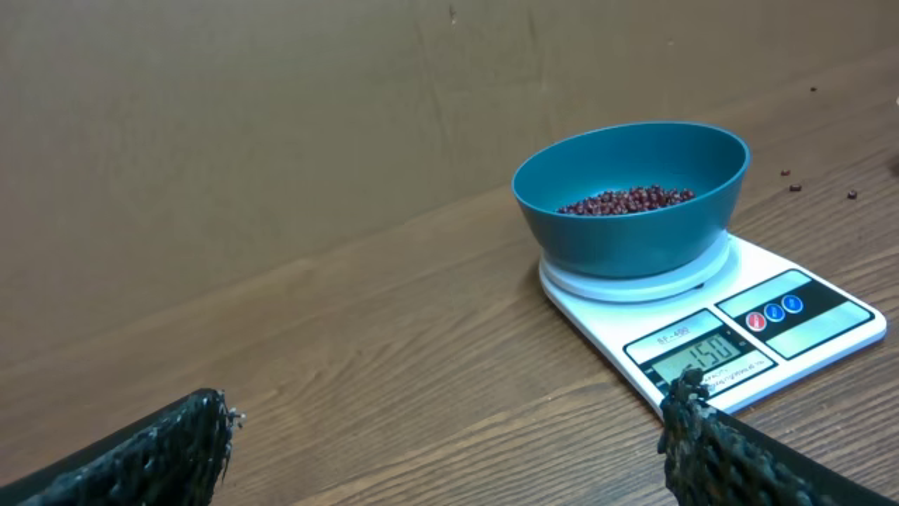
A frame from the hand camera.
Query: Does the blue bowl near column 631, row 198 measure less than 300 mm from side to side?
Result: yes
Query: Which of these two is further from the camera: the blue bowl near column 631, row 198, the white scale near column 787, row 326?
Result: the blue bowl
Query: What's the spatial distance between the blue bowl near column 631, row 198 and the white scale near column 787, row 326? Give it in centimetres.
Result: 15.6 cm
